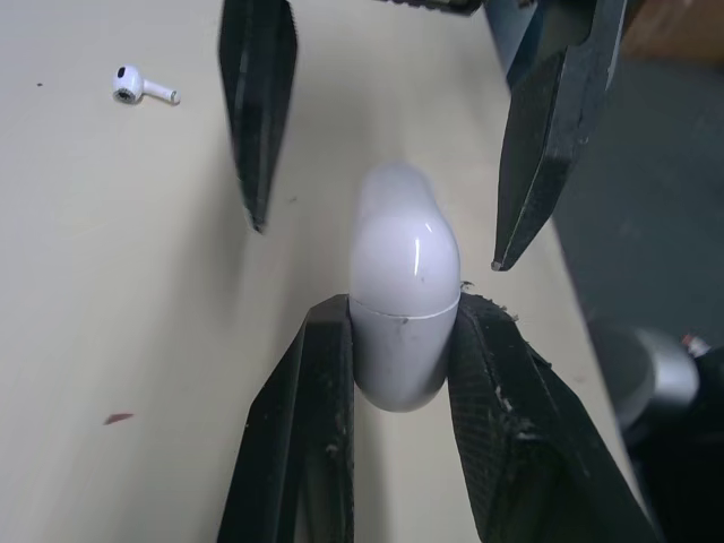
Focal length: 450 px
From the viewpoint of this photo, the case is 74 millimetres away.
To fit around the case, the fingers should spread 19 millimetres.
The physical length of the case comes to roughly 50 millimetres.
